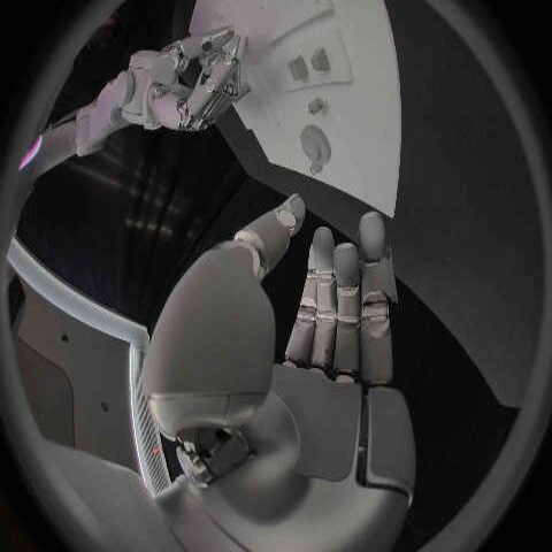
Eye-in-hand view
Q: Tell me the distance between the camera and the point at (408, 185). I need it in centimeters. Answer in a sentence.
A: The estimated depth of the point at (408, 185) from the camera is 14.5 cm.
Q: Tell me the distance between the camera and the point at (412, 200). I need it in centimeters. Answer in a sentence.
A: The estimated depth of the point at (412, 200) from the camera is 15.4 cm.
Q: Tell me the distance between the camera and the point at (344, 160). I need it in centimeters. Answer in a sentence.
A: The estimated depth of the point at (344, 160) from the camera is 20.3 cm.
